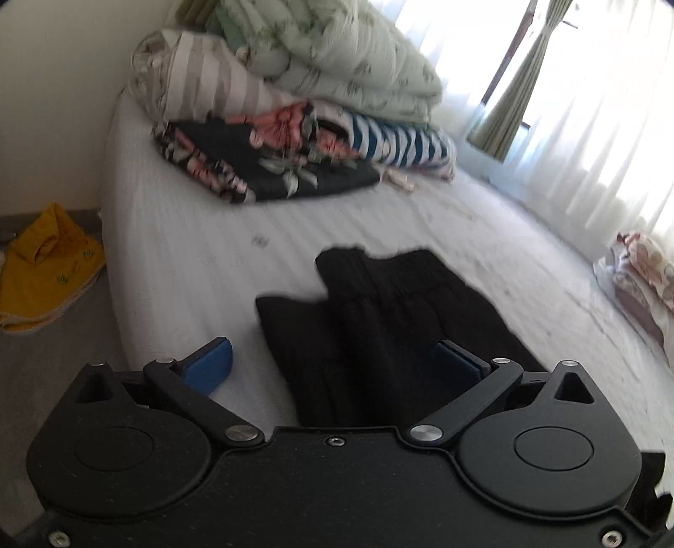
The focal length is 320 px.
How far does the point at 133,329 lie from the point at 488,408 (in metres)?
0.17

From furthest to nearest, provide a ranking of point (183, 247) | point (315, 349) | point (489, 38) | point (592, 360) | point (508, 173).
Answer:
point (508, 173), point (489, 38), point (592, 360), point (183, 247), point (315, 349)

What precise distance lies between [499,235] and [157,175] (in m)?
0.66

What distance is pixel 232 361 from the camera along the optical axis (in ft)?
0.44

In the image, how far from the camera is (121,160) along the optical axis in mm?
263

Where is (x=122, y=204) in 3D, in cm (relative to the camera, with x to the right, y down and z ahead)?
(-17.6, -4.9, 21.3)

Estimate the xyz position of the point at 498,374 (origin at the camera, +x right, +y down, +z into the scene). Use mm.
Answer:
(50, 34, 84)

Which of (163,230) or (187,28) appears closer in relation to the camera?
(163,230)

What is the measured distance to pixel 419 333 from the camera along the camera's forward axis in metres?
0.19

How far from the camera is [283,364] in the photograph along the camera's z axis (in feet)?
0.48

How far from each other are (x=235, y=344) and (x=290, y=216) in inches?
6.41

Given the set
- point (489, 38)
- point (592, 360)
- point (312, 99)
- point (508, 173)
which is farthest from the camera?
point (508, 173)

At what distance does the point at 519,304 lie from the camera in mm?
366

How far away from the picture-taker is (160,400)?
0.250 ft

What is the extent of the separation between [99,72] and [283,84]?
57.7 cm

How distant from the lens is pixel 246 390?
13.6 centimetres

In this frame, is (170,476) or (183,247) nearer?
(170,476)

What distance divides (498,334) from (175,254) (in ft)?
0.81

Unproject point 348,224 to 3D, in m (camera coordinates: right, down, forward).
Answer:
(0.013, -0.041, 0.332)

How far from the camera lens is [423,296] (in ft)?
0.71

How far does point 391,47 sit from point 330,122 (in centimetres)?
18.3

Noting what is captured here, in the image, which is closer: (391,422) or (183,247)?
(391,422)

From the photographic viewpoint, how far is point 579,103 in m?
1.15
